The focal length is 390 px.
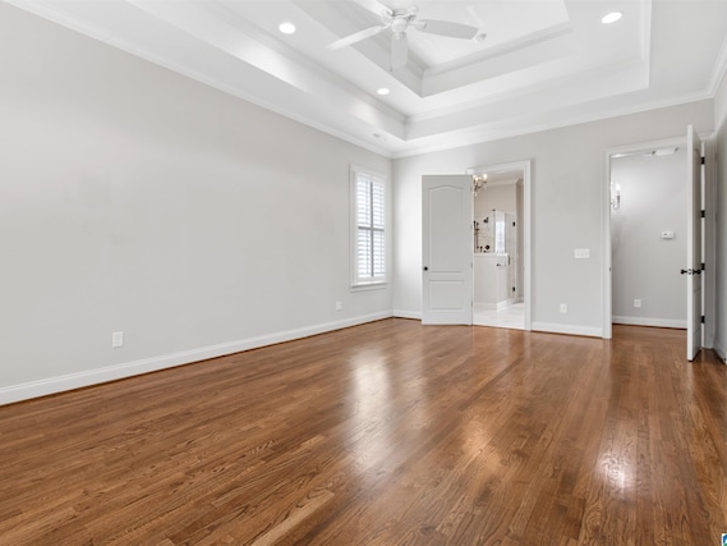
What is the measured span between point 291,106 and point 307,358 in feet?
9.96

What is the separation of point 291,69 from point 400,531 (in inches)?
165

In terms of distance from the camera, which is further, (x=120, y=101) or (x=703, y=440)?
(x=120, y=101)

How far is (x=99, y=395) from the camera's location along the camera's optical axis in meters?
2.99

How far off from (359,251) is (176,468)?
4715 millimetres

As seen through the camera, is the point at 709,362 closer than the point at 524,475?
No

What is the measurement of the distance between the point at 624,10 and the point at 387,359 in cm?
381

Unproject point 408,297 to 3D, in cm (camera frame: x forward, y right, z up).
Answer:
(703, 78, -43)

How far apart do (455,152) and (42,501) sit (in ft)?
21.0

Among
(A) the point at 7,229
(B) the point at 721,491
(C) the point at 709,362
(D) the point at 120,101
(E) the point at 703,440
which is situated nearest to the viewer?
(B) the point at 721,491

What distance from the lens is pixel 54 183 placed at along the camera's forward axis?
2981mm

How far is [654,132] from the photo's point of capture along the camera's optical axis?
16.5 feet

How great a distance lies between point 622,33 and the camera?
156 inches

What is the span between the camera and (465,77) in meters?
5.00

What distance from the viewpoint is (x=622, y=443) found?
228 cm

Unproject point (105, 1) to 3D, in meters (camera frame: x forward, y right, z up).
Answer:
(2.86, -1.94, 2.03)

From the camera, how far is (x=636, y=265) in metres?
6.44

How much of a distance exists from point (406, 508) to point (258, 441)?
985 mm

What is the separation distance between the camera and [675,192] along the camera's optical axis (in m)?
6.18

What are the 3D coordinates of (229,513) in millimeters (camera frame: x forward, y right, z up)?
(1596, -554, -989)

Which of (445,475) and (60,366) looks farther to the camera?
(60,366)

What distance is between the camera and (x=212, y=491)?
1747 millimetres

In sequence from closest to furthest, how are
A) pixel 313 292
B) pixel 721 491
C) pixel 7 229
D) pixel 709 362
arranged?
pixel 721 491 < pixel 7 229 < pixel 709 362 < pixel 313 292
